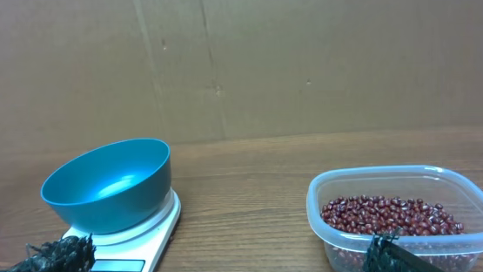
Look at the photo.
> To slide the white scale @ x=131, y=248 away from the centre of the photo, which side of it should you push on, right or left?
right
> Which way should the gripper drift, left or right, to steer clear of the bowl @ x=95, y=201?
right
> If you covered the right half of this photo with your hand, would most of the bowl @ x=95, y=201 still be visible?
yes
